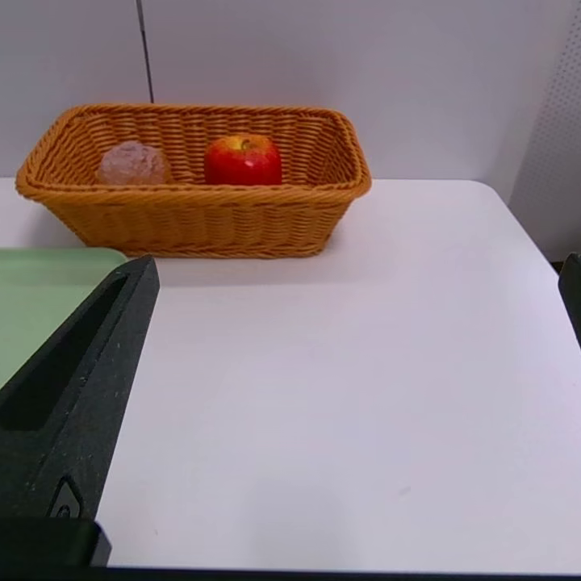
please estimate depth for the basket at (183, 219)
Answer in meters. The depth is 0.45 m.
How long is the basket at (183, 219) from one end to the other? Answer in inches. 11 in end to end.
